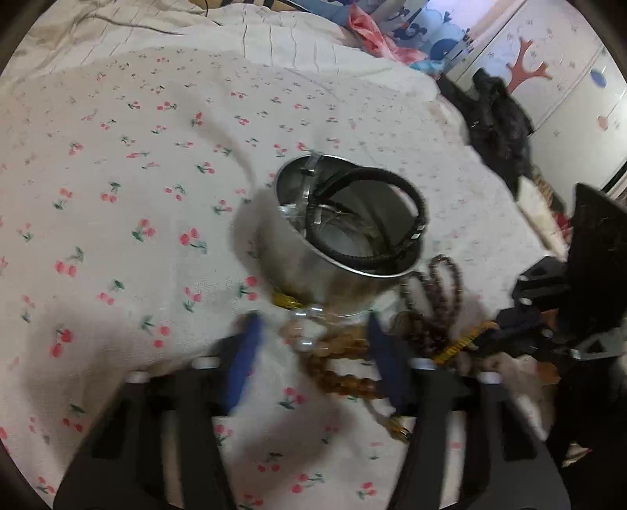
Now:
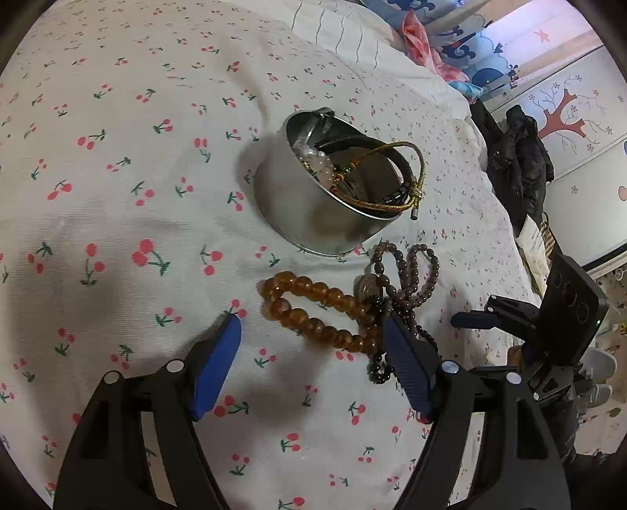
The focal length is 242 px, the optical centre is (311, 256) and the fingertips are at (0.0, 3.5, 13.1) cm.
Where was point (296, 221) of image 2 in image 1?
[315, 291]
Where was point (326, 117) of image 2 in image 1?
[317, 165]
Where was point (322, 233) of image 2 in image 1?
[347, 295]
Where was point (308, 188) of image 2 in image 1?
[319, 263]
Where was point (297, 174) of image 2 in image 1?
[303, 250]
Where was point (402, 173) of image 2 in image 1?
[414, 204]
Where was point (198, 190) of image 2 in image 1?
[207, 296]
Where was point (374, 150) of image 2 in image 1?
[375, 180]
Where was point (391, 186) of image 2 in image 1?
[405, 223]
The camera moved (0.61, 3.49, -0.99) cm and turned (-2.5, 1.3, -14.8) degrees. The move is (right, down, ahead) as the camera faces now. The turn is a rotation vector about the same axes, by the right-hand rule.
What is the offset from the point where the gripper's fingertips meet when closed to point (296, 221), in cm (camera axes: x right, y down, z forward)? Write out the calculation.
Same point in image 1: (315, 291)
Lens distortion: small
Without the rotation = (315, 291) rotated by (2.5, -1.3, 14.8) degrees = (302, 280)
Shift in y = 280 - 221 = 59 px
Pixels from centre = 280 - 256 = 24 px
Depth = (focal length * move down - pixels from centre * move ahead) / shift = (242 * 3.49 - 24 * (-0.99)) / 59 = (844.58 - (-23.76)) / 59 = 868.34 / 59 = 14.7 cm
Right of the camera = (x - centre x) * depth / focal length = (296 - 311) * 14.7 / 242 = -0.9 cm
Down from the camera = (y - centre y) * depth / focal length = (221 - 256) * 14.7 / 242 = -2.1 cm
Offset = (right, down, depth) - fingertips = (-0.9, -2.1, 14.7) - (0.0, 3.5, 13.1) = (-0.9, -5.6, 1.6) cm
Between the fingers? no
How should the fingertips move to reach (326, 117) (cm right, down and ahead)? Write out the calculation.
Same point in image 1: (317, 165)
Lens distortion: too large to triangulate
Depth by eye: about 15.6 cm
Right of the camera: about 1.1 cm
Down from the camera: about -10.2 cm
Offset = (right, down, depth) - fingertips = (1.1, -10.2, 15.6) - (0.0, 3.5, 13.1) = (1.1, -13.7, 2.5) cm
Between the fingers? no
